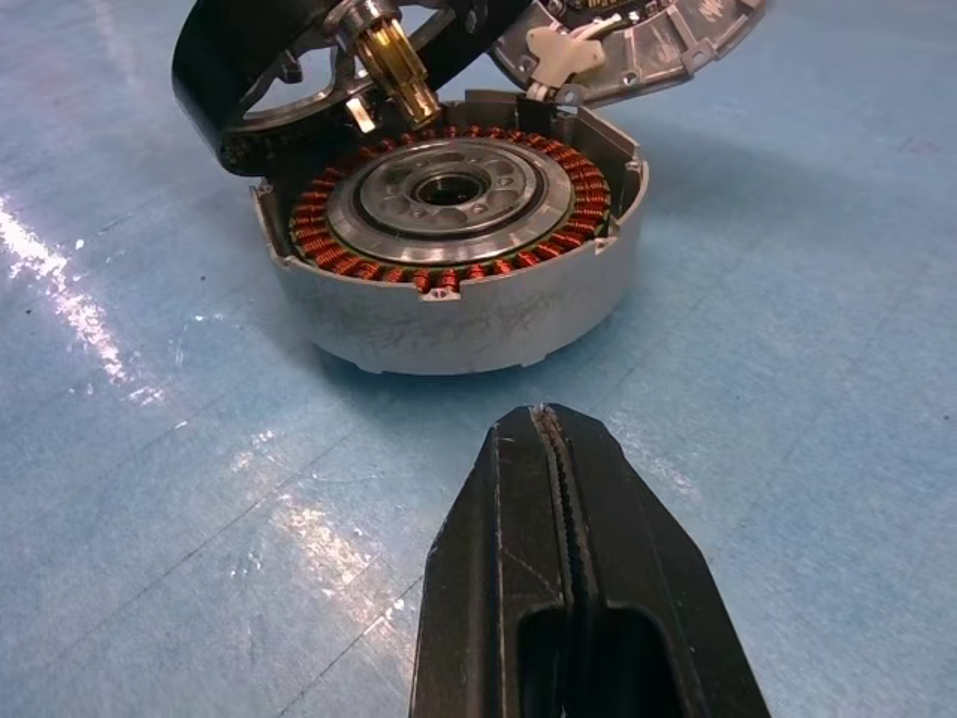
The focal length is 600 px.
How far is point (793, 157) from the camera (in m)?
0.20
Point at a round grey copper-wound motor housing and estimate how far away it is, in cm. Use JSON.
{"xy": [506, 320], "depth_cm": 12.3}
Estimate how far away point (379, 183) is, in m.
0.16
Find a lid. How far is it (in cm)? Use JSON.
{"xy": [592, 53], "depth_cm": 16.5}
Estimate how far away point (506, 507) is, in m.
0.07
